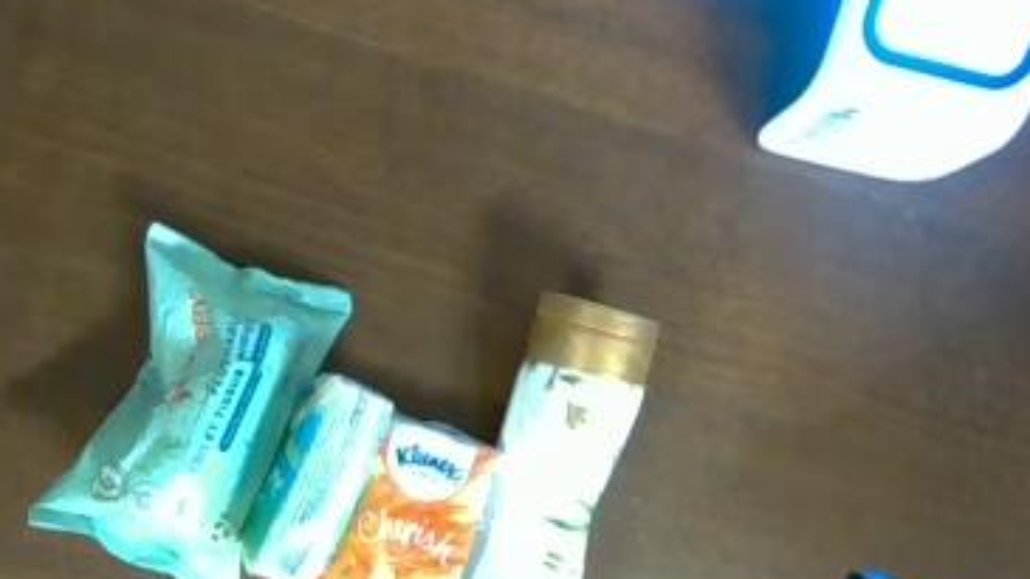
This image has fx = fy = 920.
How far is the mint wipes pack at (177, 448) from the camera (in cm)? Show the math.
True span ≈ 11.7 cm
Edge pixels: (130, 560), (253, 269)
Span in the image = √((253 − 130)² + (560 − 269)²) = 316 px
Distance from the camera = focal length × true span / span in the image = 920 × 11.7 / 316 = 34.1 cm
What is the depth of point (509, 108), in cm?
39.3
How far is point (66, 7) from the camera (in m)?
0.370
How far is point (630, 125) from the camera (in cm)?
40.0
